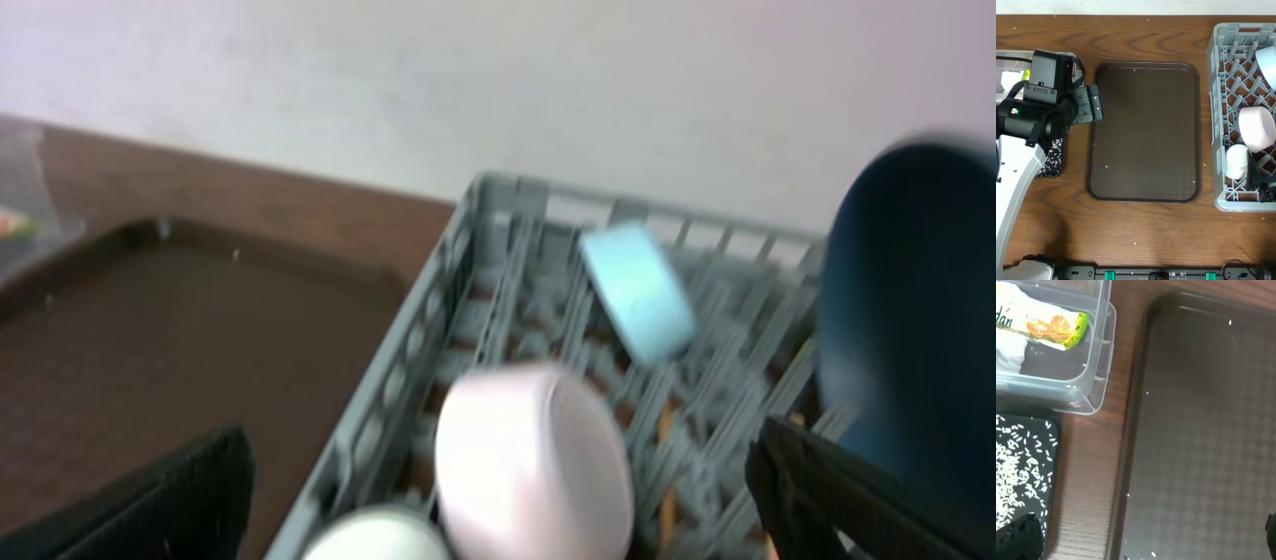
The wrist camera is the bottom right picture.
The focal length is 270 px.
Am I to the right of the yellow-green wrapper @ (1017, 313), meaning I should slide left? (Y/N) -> Y.
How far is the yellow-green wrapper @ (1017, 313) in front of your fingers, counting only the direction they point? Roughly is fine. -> Approx. 247 mm.
